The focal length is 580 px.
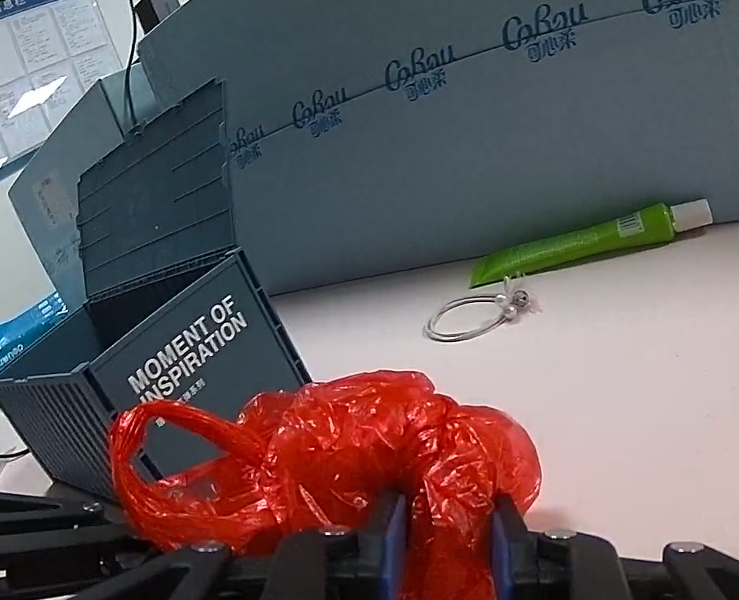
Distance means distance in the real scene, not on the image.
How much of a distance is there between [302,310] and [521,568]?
1.321 ft

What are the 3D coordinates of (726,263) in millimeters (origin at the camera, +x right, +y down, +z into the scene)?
(190, -24, 272)

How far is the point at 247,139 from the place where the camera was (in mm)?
470

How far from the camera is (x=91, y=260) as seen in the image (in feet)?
1.392

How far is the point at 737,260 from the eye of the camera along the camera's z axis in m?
0.270

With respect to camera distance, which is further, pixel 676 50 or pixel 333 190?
pixel 333 190

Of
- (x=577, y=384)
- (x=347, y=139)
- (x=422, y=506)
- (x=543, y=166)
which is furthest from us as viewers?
(x=347, y=139)

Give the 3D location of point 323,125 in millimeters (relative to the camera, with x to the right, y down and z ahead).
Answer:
(-37, -131, 427)

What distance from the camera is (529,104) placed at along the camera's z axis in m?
0.342

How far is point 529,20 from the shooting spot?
0.315m

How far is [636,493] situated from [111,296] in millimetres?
366

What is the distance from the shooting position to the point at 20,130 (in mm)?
2088

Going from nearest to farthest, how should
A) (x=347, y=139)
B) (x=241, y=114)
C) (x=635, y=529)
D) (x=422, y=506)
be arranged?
1. (x=422, y=506)
2. (x=635, y=529)
3. (x=347, y=139)
4. (x=241, y=114)

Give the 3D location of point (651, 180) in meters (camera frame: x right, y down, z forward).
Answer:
(0.171, -0.078, 0.325)

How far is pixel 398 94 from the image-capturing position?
0.383 metres

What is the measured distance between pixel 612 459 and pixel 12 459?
0.552 metres

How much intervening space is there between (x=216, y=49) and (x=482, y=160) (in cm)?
24.1

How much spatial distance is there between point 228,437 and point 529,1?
0.973 feet

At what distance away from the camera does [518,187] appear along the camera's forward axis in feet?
1.226

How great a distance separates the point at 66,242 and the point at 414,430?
814 millimetres

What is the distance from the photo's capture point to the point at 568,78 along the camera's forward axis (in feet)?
1.052

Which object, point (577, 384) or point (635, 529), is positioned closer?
point (635, 529)

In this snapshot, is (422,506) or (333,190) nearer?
(422,506)
